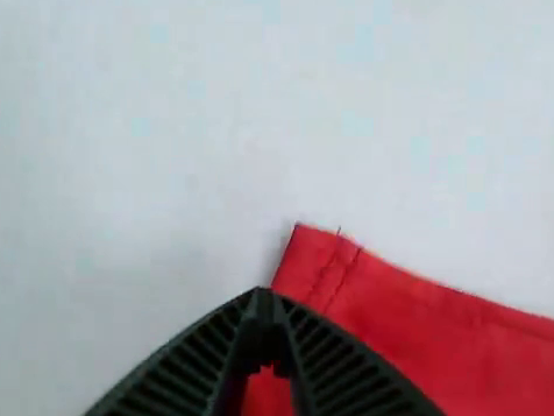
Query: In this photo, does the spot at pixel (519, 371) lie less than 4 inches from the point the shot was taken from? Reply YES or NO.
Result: NO.
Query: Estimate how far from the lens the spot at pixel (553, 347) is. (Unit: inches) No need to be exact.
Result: Around 6 inches.
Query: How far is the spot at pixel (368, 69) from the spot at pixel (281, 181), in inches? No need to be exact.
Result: Around 2 inches.
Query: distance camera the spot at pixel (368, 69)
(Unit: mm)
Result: Around 180 millimetres.
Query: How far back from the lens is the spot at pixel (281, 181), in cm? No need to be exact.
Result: Around 17 centimetres.
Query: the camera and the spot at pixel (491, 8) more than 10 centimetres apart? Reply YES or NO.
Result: YES.
